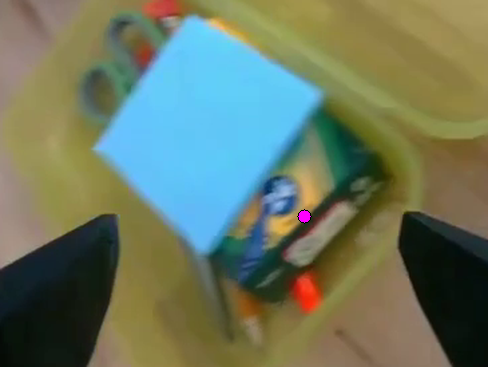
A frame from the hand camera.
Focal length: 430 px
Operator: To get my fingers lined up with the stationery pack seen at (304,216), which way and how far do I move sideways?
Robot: right by 19 mm
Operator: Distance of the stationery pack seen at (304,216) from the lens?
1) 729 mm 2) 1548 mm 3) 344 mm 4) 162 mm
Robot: 4) 162 mm
